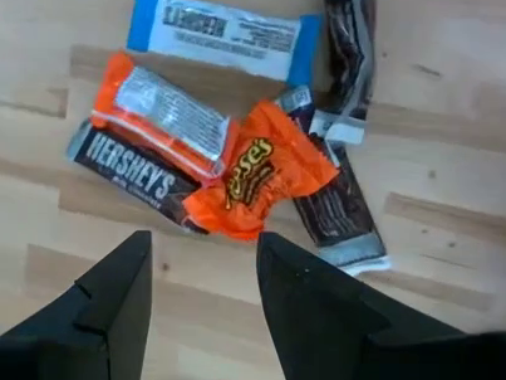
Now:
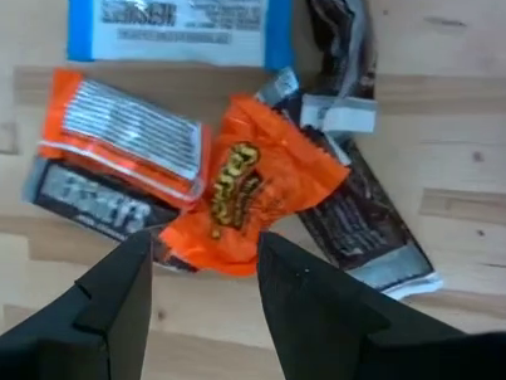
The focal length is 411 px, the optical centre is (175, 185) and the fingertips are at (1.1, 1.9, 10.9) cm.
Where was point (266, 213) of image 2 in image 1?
[272, 195]
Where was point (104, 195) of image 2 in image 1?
[139, 163]
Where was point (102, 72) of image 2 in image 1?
[150, 62]
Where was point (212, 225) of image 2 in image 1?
[226, 199]
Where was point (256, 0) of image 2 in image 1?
[290, 29]
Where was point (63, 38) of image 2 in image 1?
[124, 29]
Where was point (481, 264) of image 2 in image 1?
[421, 255]
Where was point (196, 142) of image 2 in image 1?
[223, 132]
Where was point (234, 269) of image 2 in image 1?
[238, 236]
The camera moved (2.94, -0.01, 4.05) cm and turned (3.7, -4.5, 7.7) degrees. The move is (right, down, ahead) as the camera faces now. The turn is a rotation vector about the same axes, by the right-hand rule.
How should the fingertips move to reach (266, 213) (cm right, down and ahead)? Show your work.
Same point in image 1: (272, 195)
Lens distortion: small
With the camera's turn undone = (272, 195) rotated by (-3.7, 4.5, -7.7) degrees = (309, 206)
Shift in x = 309 - 266 = 43 px
Pixels from centre = 309 - 175 = 134 px
Depth = (focal length · move right - pixels from centre · move ahead) / shift = (411 · 2.94 - 134 · 4.05) / 43 = (1208.34 - 542.7) / 43 = 665.64 / 43 = 15.5 cm
Right of the camera = (x - centre x) · depth / focal length = (266 - 175) · 15.5 / 411 = 3.4 cm
Down from the camera = (y - centre y) · depth / focal length = (213 - 185) · 15.5 / 411 = 1.1 cm
From the fingertips = (right, down, depth) - fingertips = (3.4, 1.1, 15.5) - (1.1, 1.9, 10.9) = (2.3, -0.8, 4.6) cm
Is that point where the fingertips would close? no
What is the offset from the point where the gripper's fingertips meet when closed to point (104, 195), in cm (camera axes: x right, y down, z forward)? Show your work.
Same point in image 1: (139, 163)
Lens distortion: small
With the camera's turn undone = (139, 163) rotated by (-3.7, 4.5, -7.7) degrees = (170, 192)
Shift in x = 170 - 104 = 66 px
Pixels from centre = 170 - 175 = -5 px
Depth = (focal length · move right - pixels from centre · move ahead) / shift = (411 · 2.94 - (-5) · 4.05) / 66 = (1208.34 - (-20.25)) / 66 = 1228.59 / 66 = 18.6 cm
Right of the camera = (x - centre x) · depth / focal length = (104 - 175) · 18.6 / 411 = -3.2 cm
Down from the camera = (y - centre y) · depth / focal length = (195 - 185) · 18.6 / 411 = 0.5 cm
From the fingertips = (right, down, depth) - fingertips = (-3.2, 0.5, 18.6) - (1.1, 1.9, 10.9) = (-4.3, -1.4, 7.7) cm
Is that point where the fingertips would close? no
